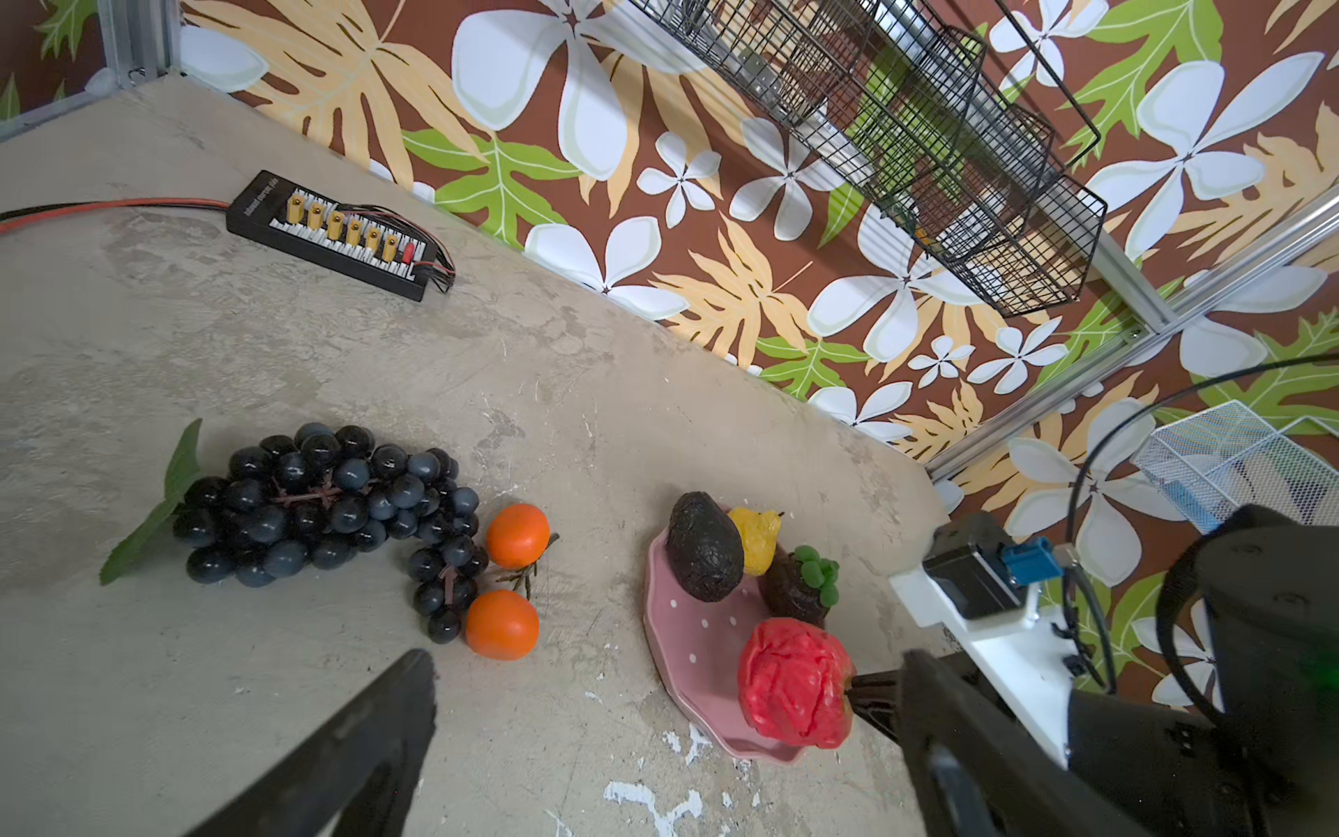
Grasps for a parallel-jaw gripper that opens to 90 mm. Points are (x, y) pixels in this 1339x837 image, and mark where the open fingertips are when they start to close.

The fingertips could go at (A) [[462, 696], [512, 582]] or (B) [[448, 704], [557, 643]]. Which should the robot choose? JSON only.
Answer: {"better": "A", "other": "slips"}

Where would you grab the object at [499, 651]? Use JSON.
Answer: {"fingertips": [[428, 618], [552, 650]]}

